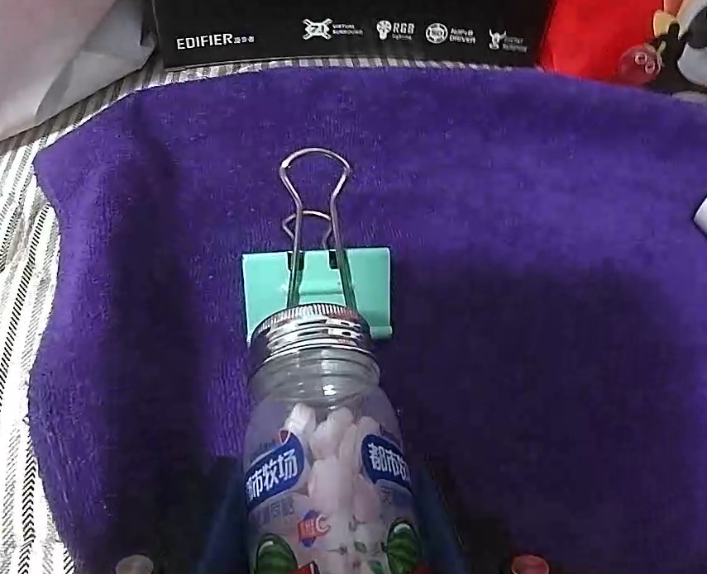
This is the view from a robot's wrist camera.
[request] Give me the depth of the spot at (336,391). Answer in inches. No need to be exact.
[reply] 4 inches
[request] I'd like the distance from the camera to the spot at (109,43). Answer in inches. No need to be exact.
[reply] 8 inches
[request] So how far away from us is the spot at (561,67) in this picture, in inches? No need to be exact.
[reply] 10 inches
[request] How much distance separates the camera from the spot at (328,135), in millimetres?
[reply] 178 millimetres
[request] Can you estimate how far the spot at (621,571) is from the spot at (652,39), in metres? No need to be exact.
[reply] 0.27 metres
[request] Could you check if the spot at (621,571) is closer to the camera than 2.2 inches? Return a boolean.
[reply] false
